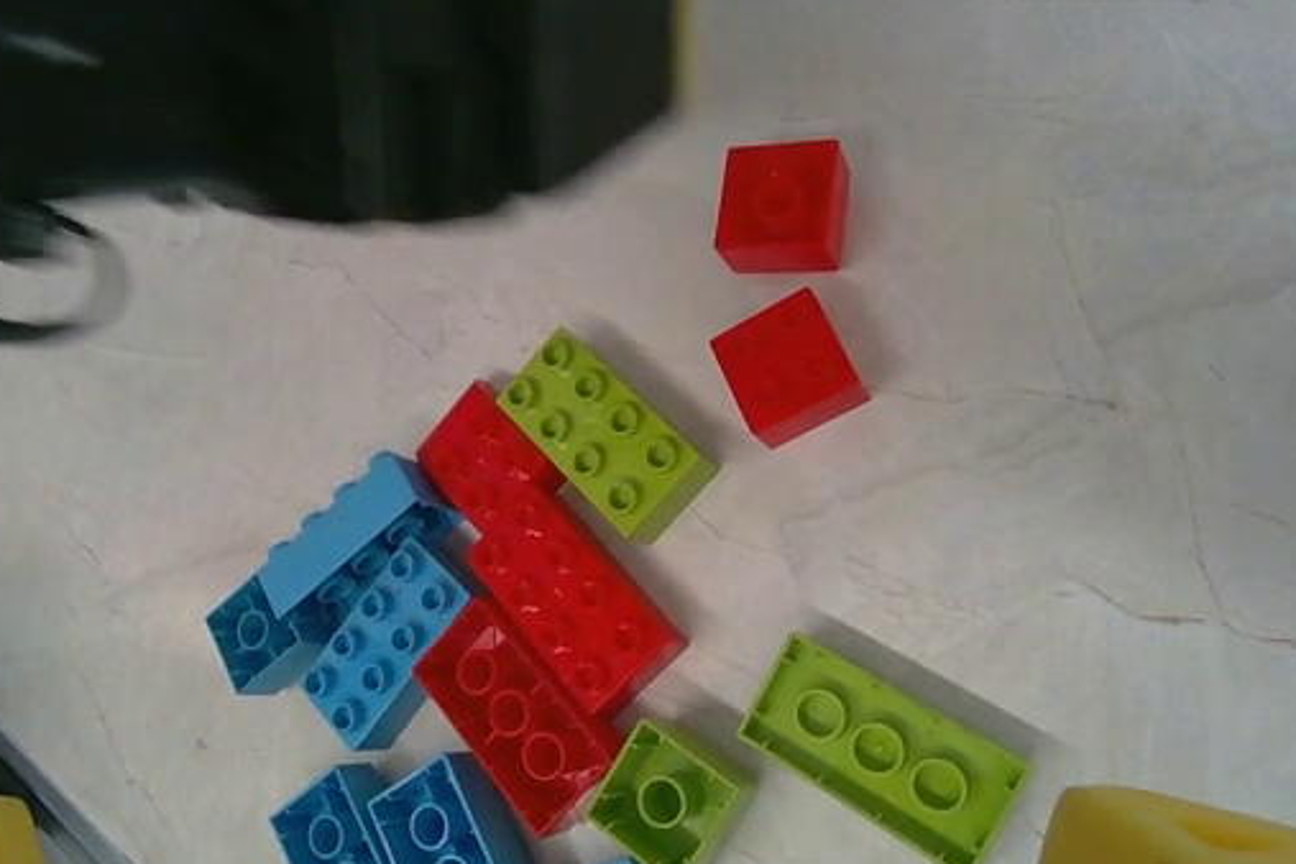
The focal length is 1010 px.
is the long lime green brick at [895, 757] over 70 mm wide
No
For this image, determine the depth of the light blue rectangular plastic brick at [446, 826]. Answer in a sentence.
In this image, the depth of the light blue rectangular plastic brick at [446, 826] is roughly 288 mm.
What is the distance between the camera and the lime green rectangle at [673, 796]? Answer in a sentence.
The camera is separated from the lime green rectangle at [673, 796] by 270 mm.
